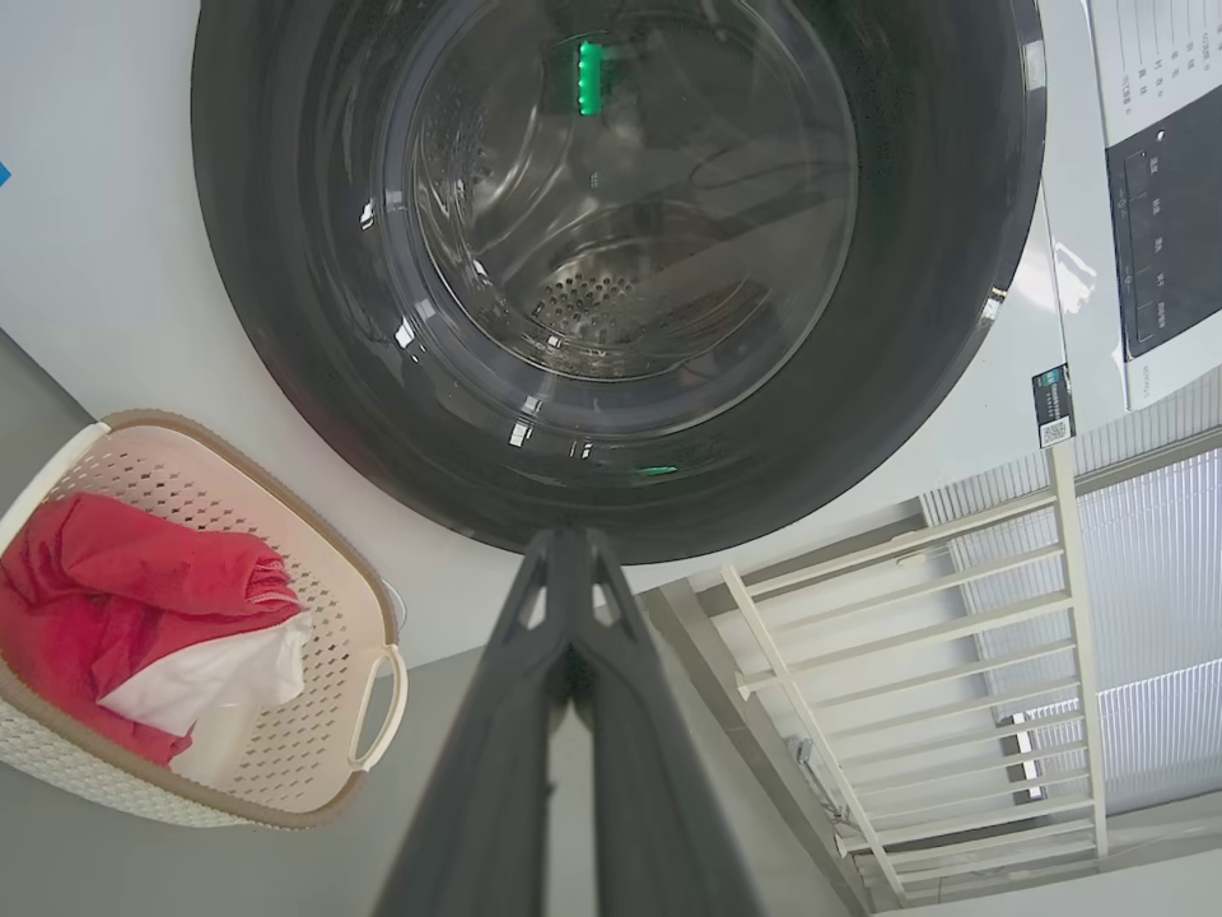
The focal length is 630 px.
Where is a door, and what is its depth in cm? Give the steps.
Position in the image: (288, 256)
Edge pixels: (224, 282), (1010, 282)
Apparent size = 1010 - 224 = 786 px
Actual size: about 47.1 cm
Distance from the camera = focal length * actual size / apparent size = 630 * 47.1 / 786 = 37.8 cm
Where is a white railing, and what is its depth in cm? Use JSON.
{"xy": [919, 627], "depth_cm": 137.1}
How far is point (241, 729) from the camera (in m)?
0.49
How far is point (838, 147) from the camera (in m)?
0.34
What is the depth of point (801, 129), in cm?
34.7
